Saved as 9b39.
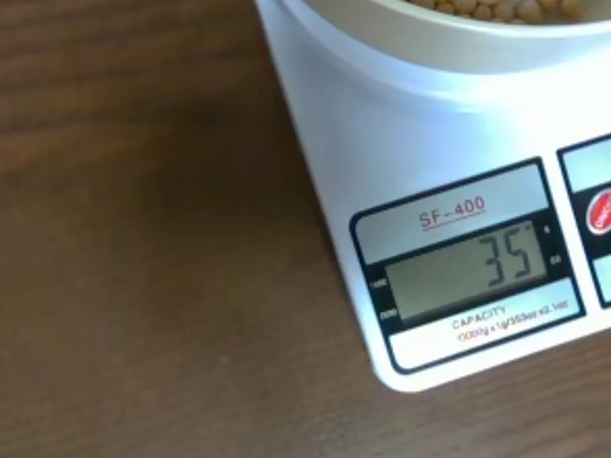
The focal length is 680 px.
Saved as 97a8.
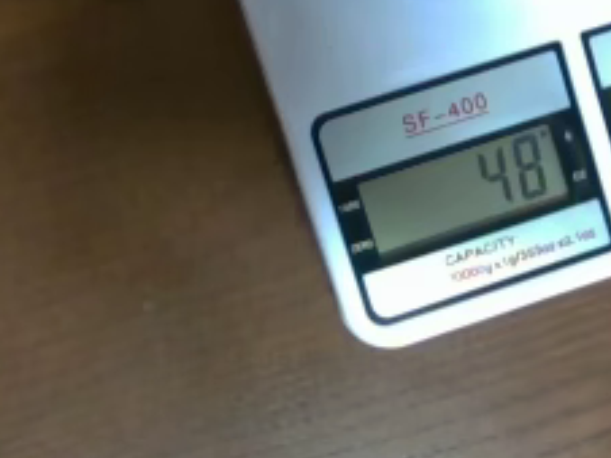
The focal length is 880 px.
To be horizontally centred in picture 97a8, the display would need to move left.
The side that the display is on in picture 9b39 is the right.
